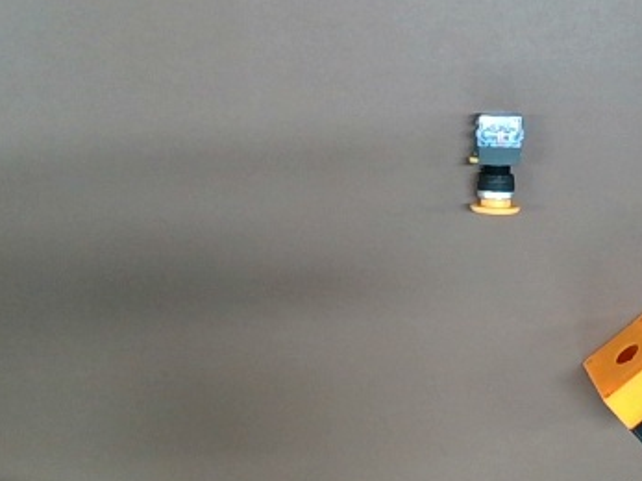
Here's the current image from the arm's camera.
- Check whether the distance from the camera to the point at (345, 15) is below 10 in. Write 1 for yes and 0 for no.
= 0
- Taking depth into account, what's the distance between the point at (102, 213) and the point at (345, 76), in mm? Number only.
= 227
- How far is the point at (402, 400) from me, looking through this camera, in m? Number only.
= 0.619
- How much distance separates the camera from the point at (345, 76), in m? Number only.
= 0.560
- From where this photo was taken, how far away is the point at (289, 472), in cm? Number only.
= 65.0
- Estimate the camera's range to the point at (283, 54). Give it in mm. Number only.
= 562
